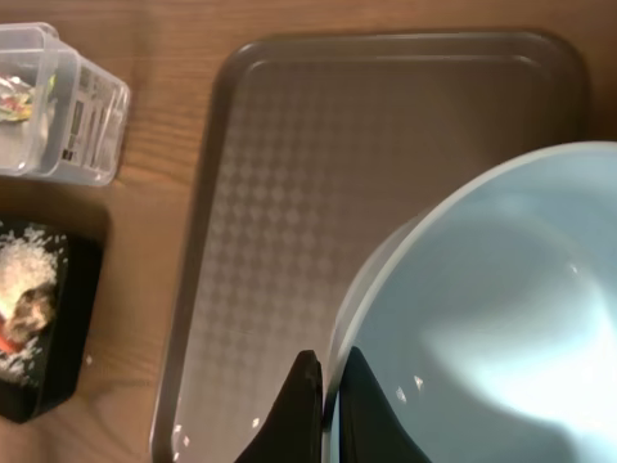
> Compute the depth of the surface at x=283, y=439 in camera coordinates. (Unit: centimeters) A rough figure will do. Digits only.
6
> What's the z-distance of the surface at x=242, y=261 from the camera (centimeters)? A rough figure will do. Digits only.
37
> So how far away from us is the surface at x=139, y=335 in this picture (centimeters)? A rough figure will do. Digits only.
41
> How far from the camera would you say the surface at x=296, y=264 is (centimeters)? A rough figure will do. Digits only.
35
